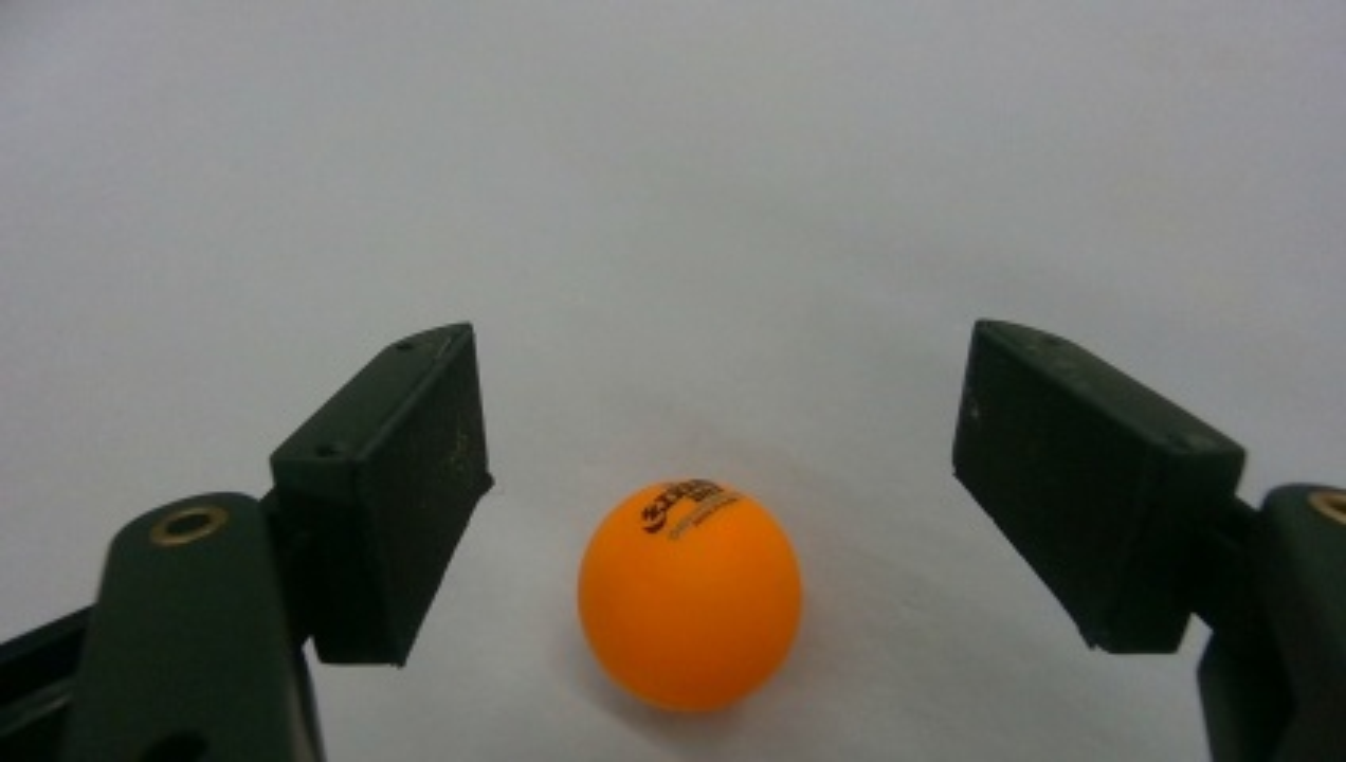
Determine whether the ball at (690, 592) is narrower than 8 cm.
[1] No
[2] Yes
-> 2
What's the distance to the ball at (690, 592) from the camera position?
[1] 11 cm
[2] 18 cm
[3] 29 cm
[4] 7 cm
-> 1
